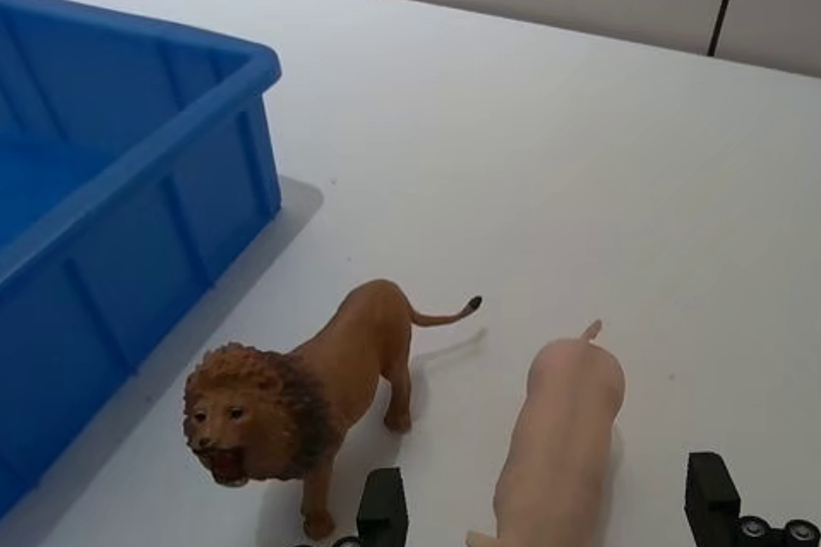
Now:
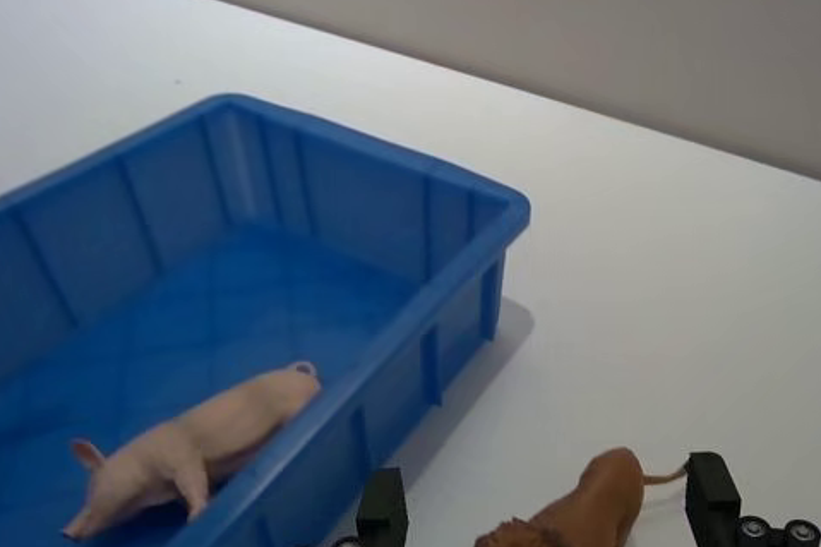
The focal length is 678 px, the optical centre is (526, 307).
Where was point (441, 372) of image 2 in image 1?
[203, 249]
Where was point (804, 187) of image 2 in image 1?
[610, 49]
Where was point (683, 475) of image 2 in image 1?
[480, 320]
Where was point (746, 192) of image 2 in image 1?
[551, 58]
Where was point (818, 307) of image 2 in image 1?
[621, 154]
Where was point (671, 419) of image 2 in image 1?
[468, 270]
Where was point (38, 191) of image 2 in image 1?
out of view
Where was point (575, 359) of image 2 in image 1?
[366, 228]
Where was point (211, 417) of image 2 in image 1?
out of view
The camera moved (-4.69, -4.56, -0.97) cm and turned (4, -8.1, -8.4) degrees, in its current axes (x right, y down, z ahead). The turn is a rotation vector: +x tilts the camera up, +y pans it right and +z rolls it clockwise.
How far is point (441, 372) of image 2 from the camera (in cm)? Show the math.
Same point in image 1: (203, 249)
Lens distortion: small
With the camera's turn undone = (203, 249) rotated by (-4, 8.1, 8.4) degrees = (323, 261)
Parallax in x = 323 - 441 = -118 px
Pixels from centre = 323 - 526 = -203 px
Depth = (focal length * move right - pixels from centre * move ahead) / parallax = (678 * (-4.69) - (-203) * (-0.97)) / (-118) = (-3179.82 - 196.91) / (-118) = -3376.73 / (-118) = 28.6 cm
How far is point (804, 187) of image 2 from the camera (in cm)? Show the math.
Same point in image 1: (610, 49)
Lens distortion: small
With the camera's turn undone = (610, 49) rotated by (-4, 8.1, 8.4) degrees = (740, 117)
Parallax in y = 117 - 187 = -70 px
Pixels from centre = 117 - 307 = -190 px
Depth = (focal length * move down - pixels from centre * move ahead) / parallax = (678 * (-4.56) - (-190) * (-0.97)) / (-70) = (-3091.68 - 184.3) / (-70) = -3275.98 / (-70) = 46.8 cm
